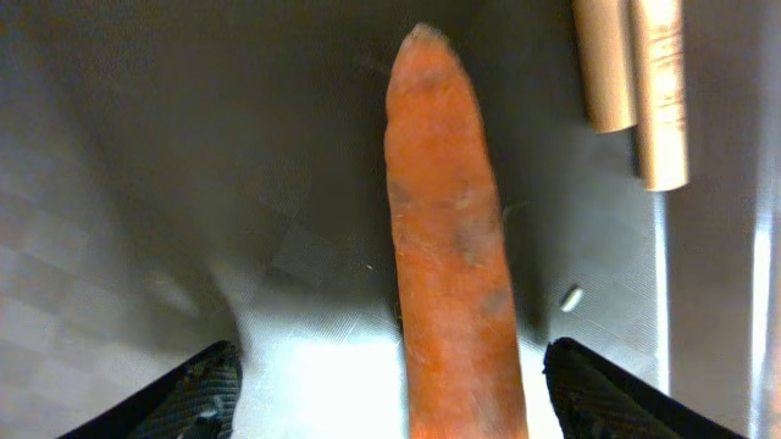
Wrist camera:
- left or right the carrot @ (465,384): Right.
